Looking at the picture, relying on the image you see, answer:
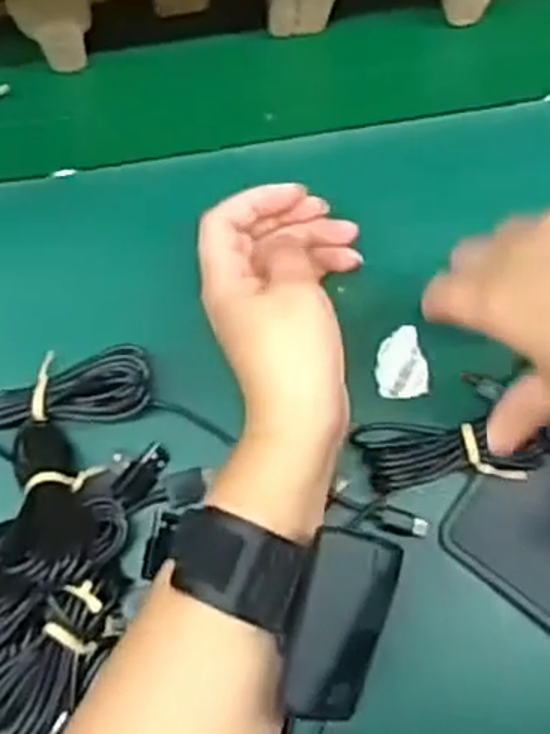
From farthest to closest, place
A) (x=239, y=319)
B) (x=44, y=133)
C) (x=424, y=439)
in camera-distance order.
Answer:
(x=44, y=133) → (x=424, y=439) → (x=239, y=319)

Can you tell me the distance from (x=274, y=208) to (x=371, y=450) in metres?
0.12

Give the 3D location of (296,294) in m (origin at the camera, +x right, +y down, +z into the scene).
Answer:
(0.009, -0.032, 0.394)

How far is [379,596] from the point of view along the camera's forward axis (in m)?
0.37

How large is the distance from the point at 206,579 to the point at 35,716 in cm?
9.4

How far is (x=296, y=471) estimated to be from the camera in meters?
0.40

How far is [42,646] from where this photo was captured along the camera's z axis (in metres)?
0.41

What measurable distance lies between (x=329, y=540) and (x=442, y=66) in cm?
34.9

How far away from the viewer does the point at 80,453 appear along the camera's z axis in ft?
1.50

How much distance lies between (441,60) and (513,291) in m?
0.28

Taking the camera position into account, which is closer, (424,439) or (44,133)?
(424,439)

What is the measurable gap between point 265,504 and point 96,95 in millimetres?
296

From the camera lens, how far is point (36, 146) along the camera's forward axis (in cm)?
54.9

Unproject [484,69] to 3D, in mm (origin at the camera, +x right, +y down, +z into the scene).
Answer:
(138, -195, 588)

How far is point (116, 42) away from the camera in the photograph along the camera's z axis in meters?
0.52

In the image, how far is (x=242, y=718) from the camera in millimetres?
382

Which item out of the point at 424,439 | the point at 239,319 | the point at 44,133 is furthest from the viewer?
the point at 44,133

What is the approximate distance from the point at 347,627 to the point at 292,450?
7.3cm

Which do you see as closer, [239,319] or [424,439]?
[239,319]

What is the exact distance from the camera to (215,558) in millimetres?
383

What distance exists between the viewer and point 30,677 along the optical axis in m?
0.40

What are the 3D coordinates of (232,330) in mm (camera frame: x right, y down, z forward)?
(-19, -17, 405)
